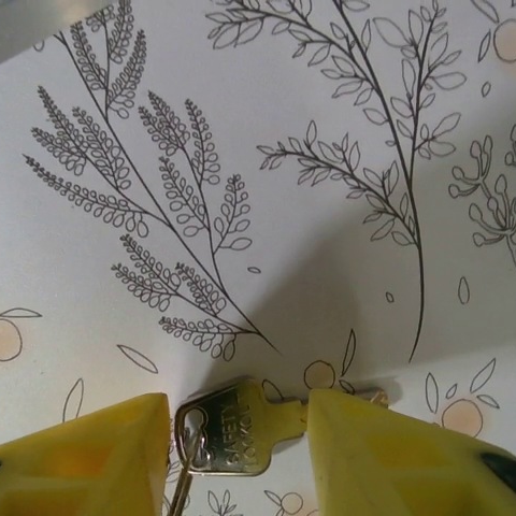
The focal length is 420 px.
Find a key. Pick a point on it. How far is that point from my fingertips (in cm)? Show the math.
Where the fingertips would meet: at (240, 411), depth ≈ 9.4 cm
Key: at (240, 427), depth ≈ 9.7 cm
Forward = object depth - fingertip depth = 9.7 - 9.4 = 0.3 cm
Right of the fingertips ≈ 0.0 cm
Down from the fingertips ≈ 0.5 cm
Straight-line distance = sqrt(forward^2 + right^2 + down^2) = sqrt(0.3^2 + 0.0^2 + 0.5^2) = 0.6 cm
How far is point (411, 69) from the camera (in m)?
0.09
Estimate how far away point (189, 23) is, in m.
0.09
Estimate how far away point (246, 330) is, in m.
0.10
